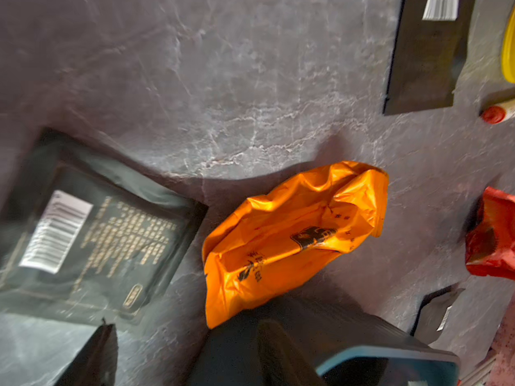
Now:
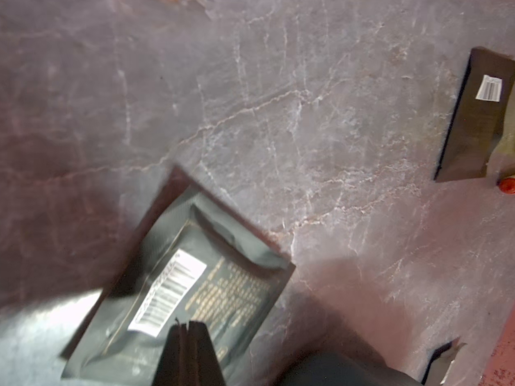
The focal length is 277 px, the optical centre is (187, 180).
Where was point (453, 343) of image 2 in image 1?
[450, 289]
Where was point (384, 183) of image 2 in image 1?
[312, 119]
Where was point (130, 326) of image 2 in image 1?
[22, 263]
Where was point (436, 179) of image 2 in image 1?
[385, 112]
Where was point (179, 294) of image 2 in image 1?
[70, 233]
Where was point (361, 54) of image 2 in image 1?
out of view
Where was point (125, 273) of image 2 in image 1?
[6, 214]
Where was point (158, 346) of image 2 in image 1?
[61, 282]
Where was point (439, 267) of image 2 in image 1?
[411, 208]
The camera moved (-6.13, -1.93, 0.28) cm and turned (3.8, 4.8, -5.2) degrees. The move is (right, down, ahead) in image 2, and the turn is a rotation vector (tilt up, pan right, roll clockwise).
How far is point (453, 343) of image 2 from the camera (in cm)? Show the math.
Match in image 1: (450, 289)
Lens distortion: small, but non-square pixels can throw off triangulation
Depth by eye: about 37.1 cm
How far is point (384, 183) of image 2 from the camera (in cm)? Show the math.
Match in image 1: (312, 119)
Lens distortion: small
Corrected for the turn = (312, 119) rotated by (-3.8, -4.8, 5.2) degrees = (288, 150)
Parallax in x = 288 - 384 = -96 px
Pixels from centre = 288 - 187 = 101 px
Depth = (focal length * move right - pixels from centre * move ahead) / parallax = (277 * (-6.13) - 101 * 0.28) / (-96) = (-1698.01 - 28.28) / (-96) = -1726.29 / (-96) = 18.0 cm
